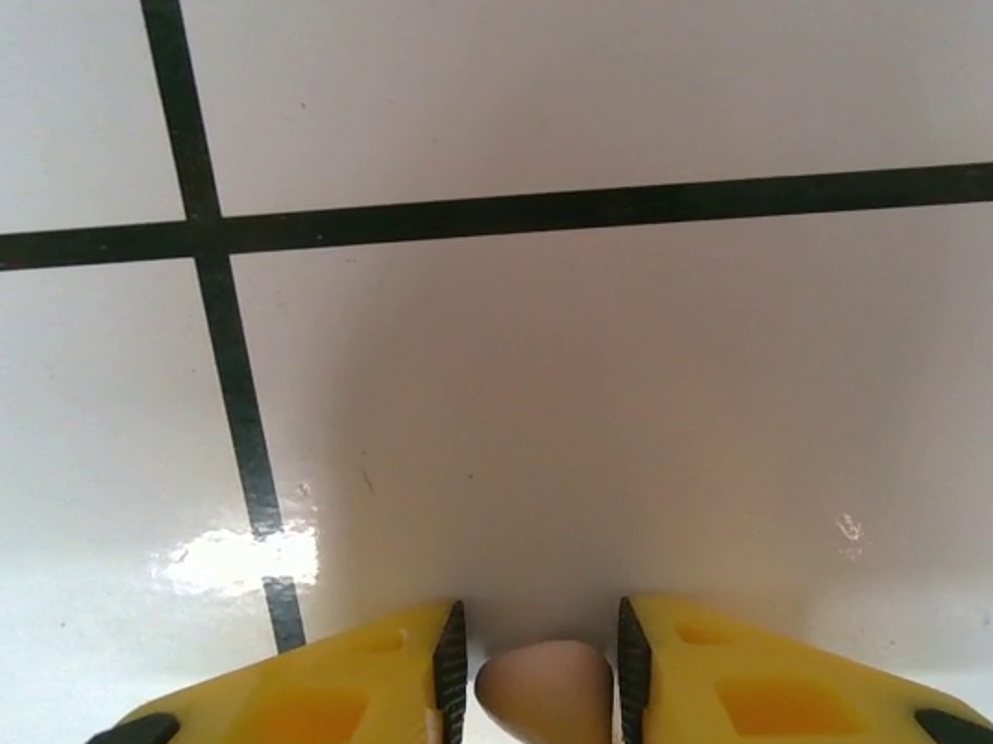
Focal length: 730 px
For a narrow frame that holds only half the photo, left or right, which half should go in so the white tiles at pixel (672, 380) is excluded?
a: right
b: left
b
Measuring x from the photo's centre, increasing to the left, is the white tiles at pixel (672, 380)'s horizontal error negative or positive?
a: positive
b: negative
b
